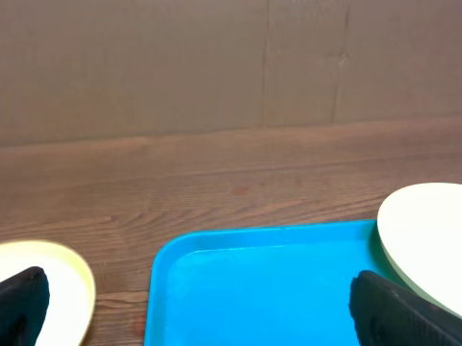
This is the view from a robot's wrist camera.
Question: What do the fingertips have to move, sideways, up/down and forward/back, to reach the tray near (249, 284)?
Answer: 4.6 centimetres to the right, then 14.9 centimetres down, then 14.5 centimetres forward

